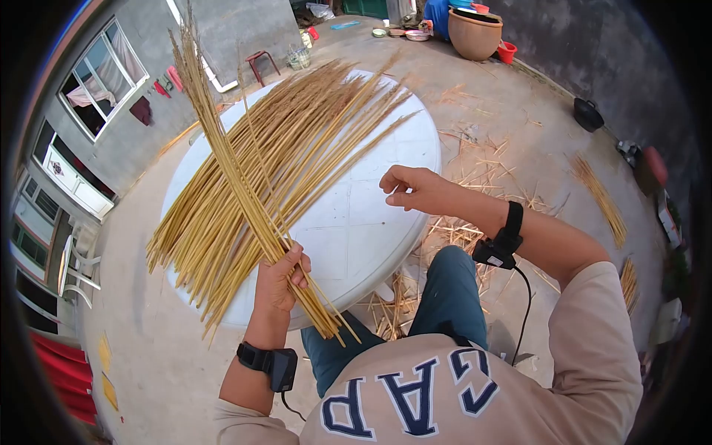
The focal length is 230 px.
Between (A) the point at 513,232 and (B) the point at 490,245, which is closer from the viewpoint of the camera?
(A) the point at 513,232

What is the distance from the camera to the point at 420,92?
5.618 feet

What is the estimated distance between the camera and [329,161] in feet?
1.611

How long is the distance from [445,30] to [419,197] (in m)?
3.119

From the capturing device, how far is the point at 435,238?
111.7cm

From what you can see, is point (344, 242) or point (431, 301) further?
point (431, 301)

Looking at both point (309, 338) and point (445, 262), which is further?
point (445, 262)

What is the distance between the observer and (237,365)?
9.88 inches

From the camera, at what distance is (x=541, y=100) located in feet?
4.953

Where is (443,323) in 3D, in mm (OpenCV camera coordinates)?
(195, 237, 455)

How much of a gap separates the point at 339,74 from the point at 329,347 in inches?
31.51

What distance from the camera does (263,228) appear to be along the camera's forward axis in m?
0.313

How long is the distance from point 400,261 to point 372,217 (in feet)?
0.310

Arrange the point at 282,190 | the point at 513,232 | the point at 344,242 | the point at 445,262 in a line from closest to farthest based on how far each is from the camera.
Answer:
the point at 513,232 < the point at 344,242 < the point at 282,190 < the point at 445,262

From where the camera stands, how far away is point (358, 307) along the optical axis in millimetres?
961

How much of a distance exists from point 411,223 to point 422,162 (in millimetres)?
146

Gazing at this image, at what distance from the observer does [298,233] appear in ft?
1.411

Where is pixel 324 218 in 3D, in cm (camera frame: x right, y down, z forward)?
(-6.4, -0.2, 43.7)

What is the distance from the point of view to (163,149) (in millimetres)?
2206

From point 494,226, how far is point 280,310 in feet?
1.046

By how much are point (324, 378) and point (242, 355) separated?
0.253 m

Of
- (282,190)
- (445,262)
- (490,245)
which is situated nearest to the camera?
(490,245)

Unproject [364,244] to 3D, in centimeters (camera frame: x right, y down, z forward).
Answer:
(1.2, 4.2, 39.6)
